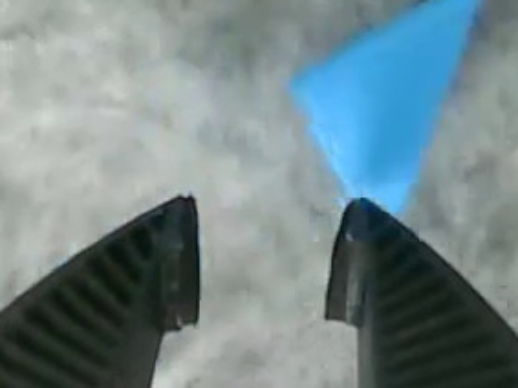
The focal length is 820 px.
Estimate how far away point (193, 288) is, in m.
0.118
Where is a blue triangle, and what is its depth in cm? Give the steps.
Location: (372, 99)
Endpoints: (333, 56), (444, 98)
Size in pixels = sqrt((444 - 333)^2 + (98 - 56)^2) = 119 px
True size: about 2.0 cm
Depth = focal length * true size / size in pixels = 820 * 2.0 / 119 = 13.8 cm
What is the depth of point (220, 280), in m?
0.155
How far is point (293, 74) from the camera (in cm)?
14.3
